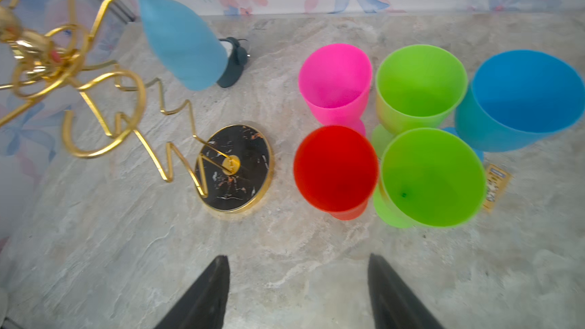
Suppose the robot is aiming for the mottled round disc near (237, 191) but is positioned above the small yellow card near (499, 177) by mistake. To fix this, should it move left or right?
Answer:
Left
Which would be the incorrect pick if the instruction was 'take the one on the left in this view', the small yellow card near (499, 177) or the mottled round disc near (237, 191)?
Answer:
The small yellow card
